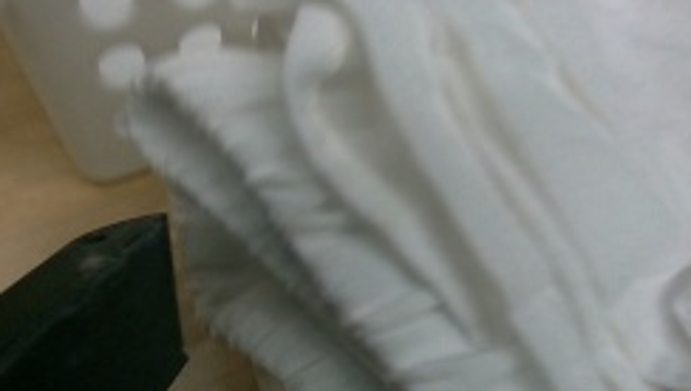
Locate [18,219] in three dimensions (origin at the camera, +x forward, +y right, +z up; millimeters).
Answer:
(141, -71, -6)

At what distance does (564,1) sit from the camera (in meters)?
0.115

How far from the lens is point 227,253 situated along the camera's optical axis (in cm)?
8.9

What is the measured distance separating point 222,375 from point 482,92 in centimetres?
7.9

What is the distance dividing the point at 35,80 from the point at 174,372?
6.2 centimetres

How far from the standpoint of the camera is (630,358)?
7.3cm

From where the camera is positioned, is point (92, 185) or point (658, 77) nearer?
point (658, 77)

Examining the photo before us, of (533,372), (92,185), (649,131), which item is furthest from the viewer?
(92,185)

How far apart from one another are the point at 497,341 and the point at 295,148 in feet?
0.111

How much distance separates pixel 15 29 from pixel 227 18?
33 mm

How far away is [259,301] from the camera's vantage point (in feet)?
0.284

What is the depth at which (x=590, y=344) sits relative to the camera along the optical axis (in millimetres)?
71

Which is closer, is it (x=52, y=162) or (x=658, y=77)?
(x=658, y=77)

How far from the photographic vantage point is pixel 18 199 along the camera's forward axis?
144 mm

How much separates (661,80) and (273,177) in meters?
0.079

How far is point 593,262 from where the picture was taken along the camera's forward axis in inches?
3.06

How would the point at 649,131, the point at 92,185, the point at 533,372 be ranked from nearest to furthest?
the point at 533,372 → the point at 649,131 → the point at 92,185

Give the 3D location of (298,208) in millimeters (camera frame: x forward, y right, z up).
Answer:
(75, -5, -2)

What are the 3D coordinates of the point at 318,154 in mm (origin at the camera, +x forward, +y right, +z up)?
(75, -3, 5)

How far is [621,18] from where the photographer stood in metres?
0.119

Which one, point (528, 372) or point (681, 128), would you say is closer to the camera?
point (528, 372)

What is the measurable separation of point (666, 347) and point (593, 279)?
0.042 ft

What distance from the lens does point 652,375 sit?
71 millimetres
